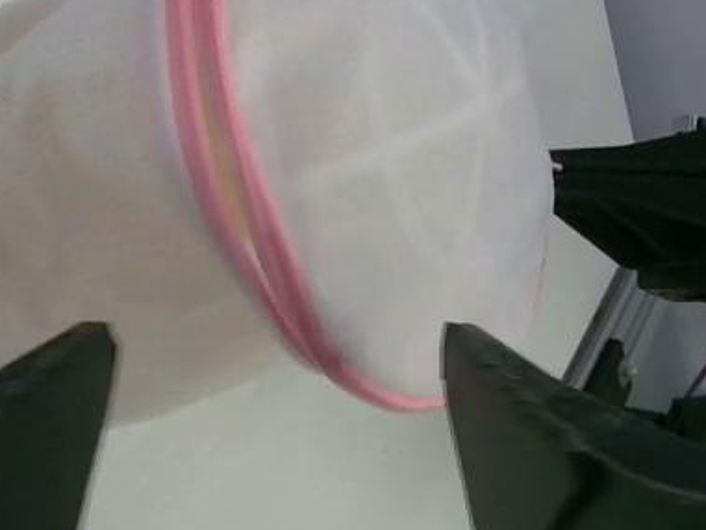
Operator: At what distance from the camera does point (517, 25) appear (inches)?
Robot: Looks like 21.5 inches.
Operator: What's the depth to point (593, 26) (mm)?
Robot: Estimated at 661 millimeters.
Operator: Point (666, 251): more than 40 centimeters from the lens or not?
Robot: no
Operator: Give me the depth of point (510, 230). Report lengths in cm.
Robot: Maybe 22.3 centimeters.
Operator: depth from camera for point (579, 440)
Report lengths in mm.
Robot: Around 86 millimeters.
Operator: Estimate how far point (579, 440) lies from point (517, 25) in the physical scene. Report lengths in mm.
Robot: ~510 millimeters
